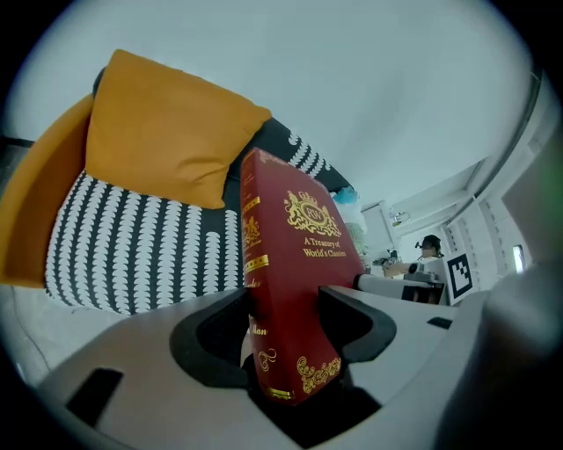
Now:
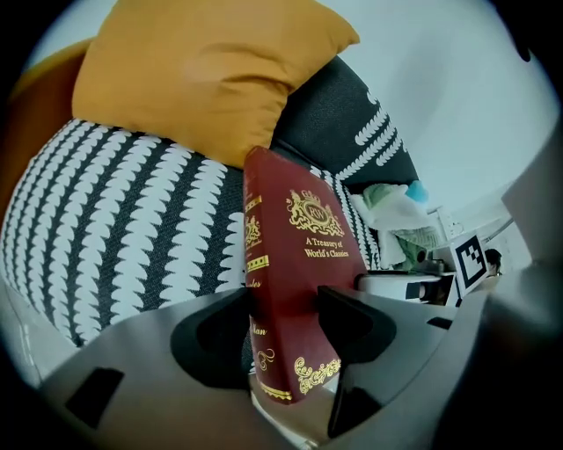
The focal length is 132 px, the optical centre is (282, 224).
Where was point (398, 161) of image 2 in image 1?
[325, 175]
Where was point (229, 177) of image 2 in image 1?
[203, 214]
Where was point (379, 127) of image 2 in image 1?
[301, 159]
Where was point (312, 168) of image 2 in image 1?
hidden
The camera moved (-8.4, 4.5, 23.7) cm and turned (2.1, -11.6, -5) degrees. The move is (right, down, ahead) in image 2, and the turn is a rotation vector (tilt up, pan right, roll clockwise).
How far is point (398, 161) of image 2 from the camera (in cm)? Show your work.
In image 1: (325, 175)
Lens distortion: too large to triangulate
Depth: about 39.5 cm
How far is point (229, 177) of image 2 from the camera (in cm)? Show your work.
In image 1: (203, 214)
Lens distortion: too large to triangulate
Depth: about 21.3 cm
